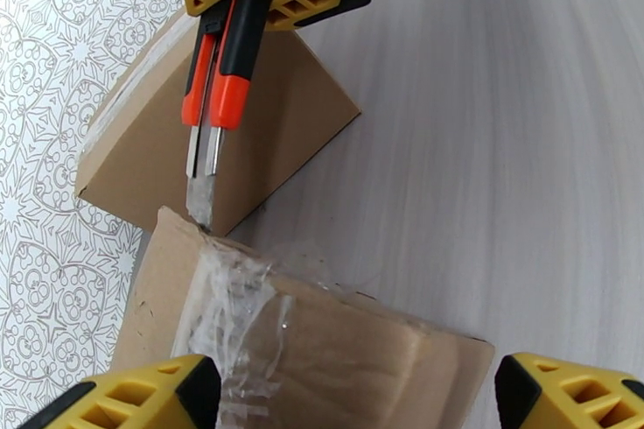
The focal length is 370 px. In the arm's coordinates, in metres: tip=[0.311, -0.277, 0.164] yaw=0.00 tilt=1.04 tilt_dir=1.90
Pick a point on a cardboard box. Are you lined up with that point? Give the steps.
Cardboard box: pixel (131, 173)
Going straight down, the gripper lands at: (471, 373)
Offset right in the image ≈ -0.219 m
Offset up in the image ≈ 0.140 m
Image right, in the arm's axes = (cos(yaw), sin(yaw)) = (cos(0.00), sin(0.00)) = (1.000, 0.000)
Image up, in the arm's axes = (-sin(yaw), cos(yaw)) = (0.000, 1.000)
Move = offset right × image right + offset up × image up = -0.219 × (1.000, 0.000) + 0.140 × (0.000, 1.000) = (-0.219, 0.140) m
Goal = tip + move = (0.311, -0.277) + (-0.219, 0.140) = (0.092, -0.137) m
Distance to move = √((-0.219)² + 0.140²) = 0.260 m
Lined up (within 0.02 m)? 0.260 ≥ 0.02, so no
